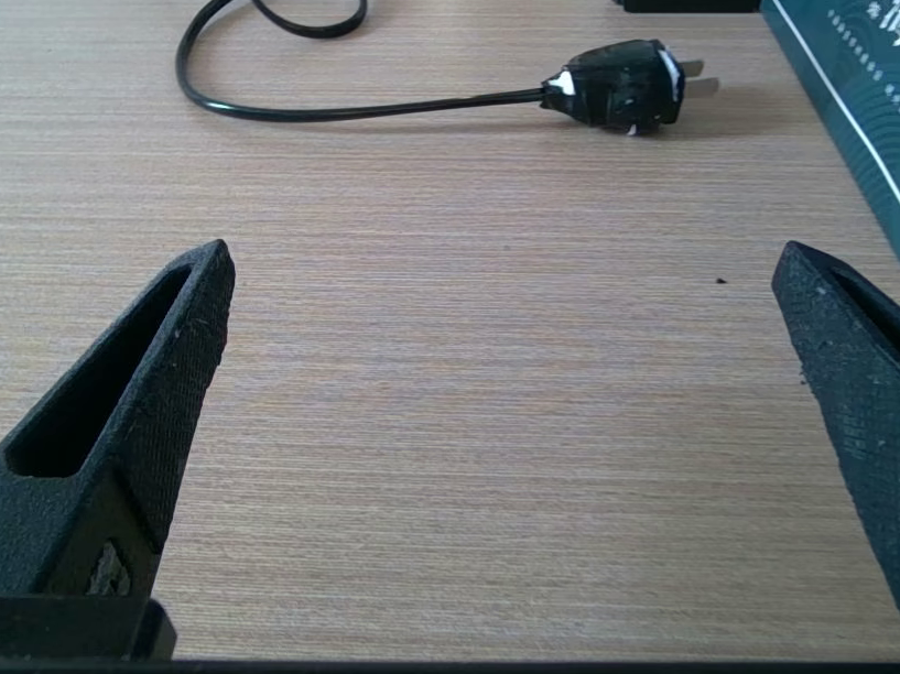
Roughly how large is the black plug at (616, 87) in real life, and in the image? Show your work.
Real size ~ 5.9 cm
Edges: (543, 87), (717, 87)
Size in pixels = 717 - 543 = 174 px
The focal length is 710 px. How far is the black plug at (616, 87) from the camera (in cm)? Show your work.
Depth = focal length * real size / size in pixels = 710 * 5.9 / 174 = 24.1 cm
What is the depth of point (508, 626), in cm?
13.2
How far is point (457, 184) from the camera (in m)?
0.23
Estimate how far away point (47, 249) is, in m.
0.21
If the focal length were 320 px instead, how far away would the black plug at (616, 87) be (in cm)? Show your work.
Depth = focal length * real size / size in pixels = 320 * 5.9 / 174 = 10.9 cm
